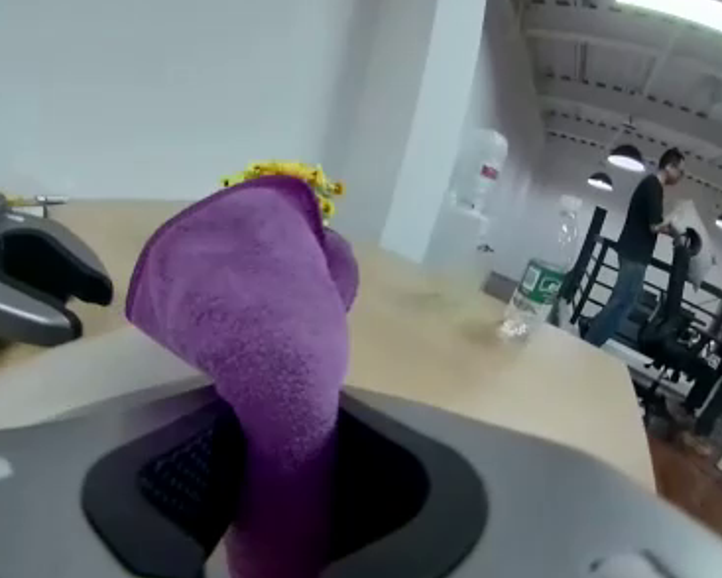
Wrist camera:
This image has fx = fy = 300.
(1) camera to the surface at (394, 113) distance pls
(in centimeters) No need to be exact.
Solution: Roughly 100 cm.
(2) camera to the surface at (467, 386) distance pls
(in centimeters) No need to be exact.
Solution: Roughly 33 cm.
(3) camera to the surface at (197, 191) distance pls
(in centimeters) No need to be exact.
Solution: Roughly 73 cm.
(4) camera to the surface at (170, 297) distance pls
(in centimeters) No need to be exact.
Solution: Roughly 9 cm.
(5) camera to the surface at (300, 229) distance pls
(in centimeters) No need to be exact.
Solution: Roughly 10 cm.
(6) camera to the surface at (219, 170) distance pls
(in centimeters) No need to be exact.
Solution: Roughly 75 cm.
